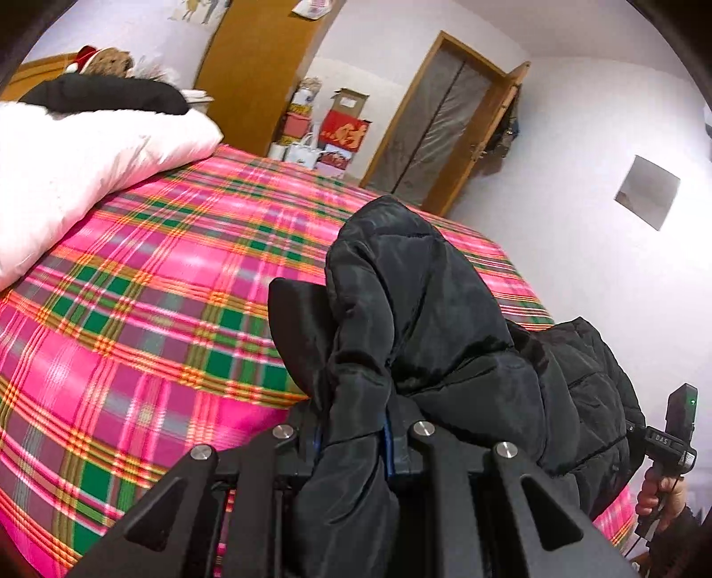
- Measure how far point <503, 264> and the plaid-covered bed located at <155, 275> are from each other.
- Roughly 1132 mm in a straight line.
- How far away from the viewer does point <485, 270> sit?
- The camera is 898 mm from point <485, 270>.
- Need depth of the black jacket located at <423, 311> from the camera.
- About 123 mm.
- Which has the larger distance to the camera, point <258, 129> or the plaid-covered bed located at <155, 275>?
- Probably point <258, 129>.
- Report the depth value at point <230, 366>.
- 311 mm from the camera.
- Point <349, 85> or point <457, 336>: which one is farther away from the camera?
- Point <349, 85>.
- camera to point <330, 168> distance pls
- Somewhere near 2284 mm.
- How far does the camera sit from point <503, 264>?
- 988 mm from the camera.
